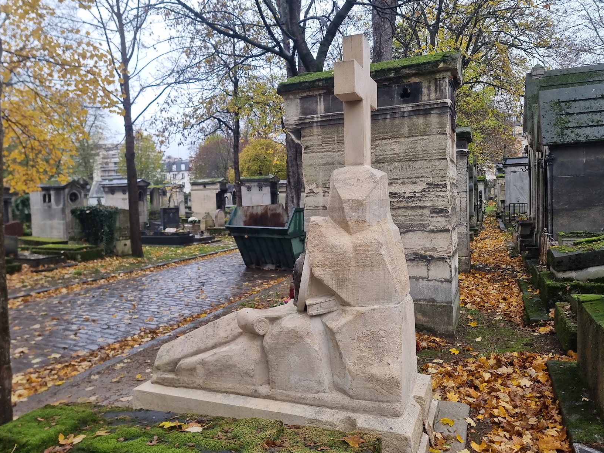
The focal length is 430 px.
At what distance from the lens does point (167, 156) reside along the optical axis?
172ft

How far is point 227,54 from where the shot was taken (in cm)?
960

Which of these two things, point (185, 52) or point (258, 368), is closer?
point (258, 368)

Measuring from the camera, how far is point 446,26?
14.2 metres

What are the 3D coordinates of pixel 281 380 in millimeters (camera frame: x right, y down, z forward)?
(-149, 1100, 3092)

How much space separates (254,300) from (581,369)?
5.76m

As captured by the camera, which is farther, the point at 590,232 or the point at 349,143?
the point at 590,232

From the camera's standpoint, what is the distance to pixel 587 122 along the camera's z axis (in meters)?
8.50

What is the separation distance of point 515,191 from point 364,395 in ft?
70.0

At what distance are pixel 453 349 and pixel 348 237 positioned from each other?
303cm

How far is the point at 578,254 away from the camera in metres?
6.09

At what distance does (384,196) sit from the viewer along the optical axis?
317 cm

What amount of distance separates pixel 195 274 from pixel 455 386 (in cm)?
917

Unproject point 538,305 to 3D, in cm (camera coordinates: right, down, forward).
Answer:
(342, 114, 633)

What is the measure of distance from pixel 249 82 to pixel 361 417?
47.2ft

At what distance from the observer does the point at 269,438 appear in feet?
8.16

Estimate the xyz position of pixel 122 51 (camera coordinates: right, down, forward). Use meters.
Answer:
(-5.93, -5.79, 14.30)

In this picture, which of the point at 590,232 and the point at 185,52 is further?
the point at 185,52

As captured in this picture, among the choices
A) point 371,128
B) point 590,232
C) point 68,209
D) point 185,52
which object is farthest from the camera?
point 68,209

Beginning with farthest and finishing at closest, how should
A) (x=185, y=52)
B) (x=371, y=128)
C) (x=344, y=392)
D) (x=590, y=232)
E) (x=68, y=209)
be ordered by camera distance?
(x=68, y=209) > (x=185, y=52) > (x=590, y=232) > (x=371, y=128) > (x=344, y=392)

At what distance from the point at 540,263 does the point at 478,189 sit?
14032 mm

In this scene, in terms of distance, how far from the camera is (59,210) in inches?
648

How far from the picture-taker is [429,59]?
5437 millimetres
